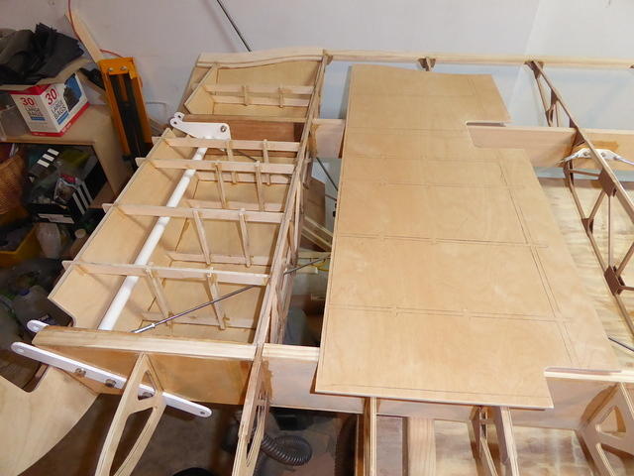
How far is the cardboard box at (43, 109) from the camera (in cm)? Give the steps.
Opposite edges: (21, 116), (87, 99)
True size ≈ 28.4 cm
Size in the image = √((87 - 21)² + (116 - 99)²) = 68 px
Focal length ≈ 460 px
Depth = focal length × true size / size in the image = 460 × 28.4 / 68 = 192.1 cm
